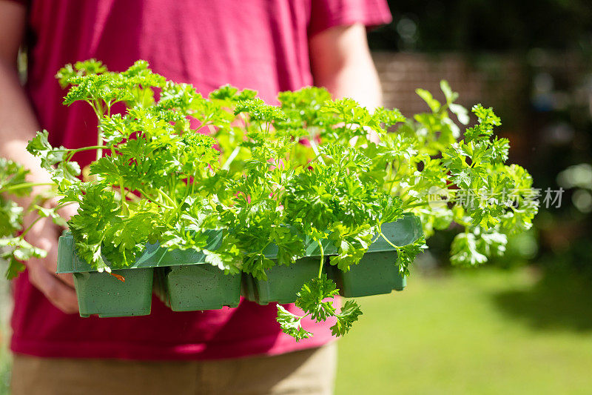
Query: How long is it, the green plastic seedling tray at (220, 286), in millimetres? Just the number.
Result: 360
